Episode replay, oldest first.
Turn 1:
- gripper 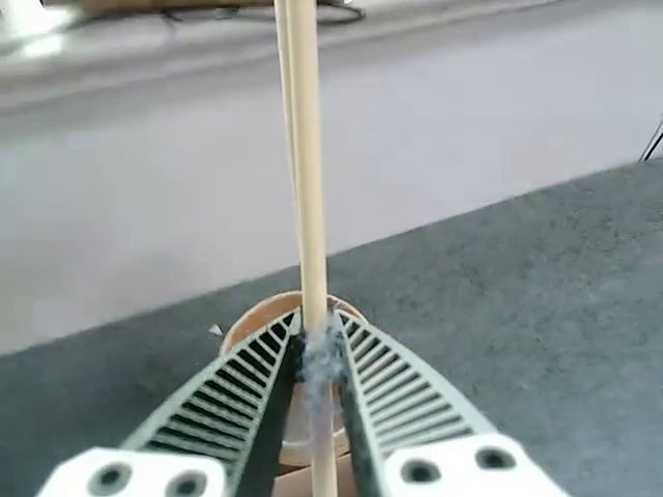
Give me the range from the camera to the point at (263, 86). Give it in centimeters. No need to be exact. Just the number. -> 34
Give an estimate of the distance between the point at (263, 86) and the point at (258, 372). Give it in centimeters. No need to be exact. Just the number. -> 28
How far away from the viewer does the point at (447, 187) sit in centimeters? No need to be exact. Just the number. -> 50
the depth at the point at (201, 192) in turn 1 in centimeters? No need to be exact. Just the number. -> 38
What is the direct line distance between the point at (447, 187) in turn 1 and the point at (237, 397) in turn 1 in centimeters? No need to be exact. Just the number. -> 43
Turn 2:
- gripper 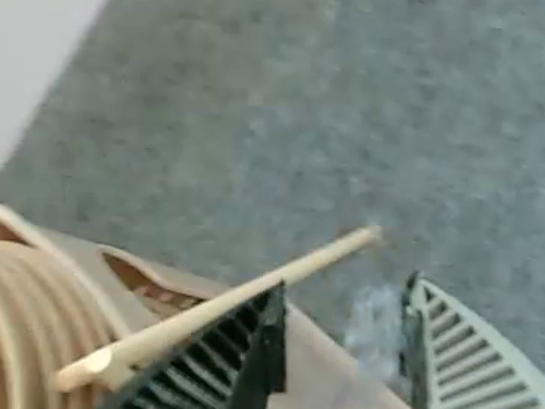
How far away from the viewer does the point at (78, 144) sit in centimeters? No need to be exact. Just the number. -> 36
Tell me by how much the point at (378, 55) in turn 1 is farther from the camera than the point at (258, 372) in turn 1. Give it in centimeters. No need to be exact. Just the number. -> 25
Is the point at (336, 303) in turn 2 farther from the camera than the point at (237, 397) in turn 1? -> Yes
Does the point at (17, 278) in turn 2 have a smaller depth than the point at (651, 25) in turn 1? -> Yes
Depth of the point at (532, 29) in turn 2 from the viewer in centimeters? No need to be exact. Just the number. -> 27
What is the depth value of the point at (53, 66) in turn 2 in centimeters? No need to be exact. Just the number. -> 37
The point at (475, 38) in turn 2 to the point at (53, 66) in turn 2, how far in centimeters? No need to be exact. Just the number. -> 22
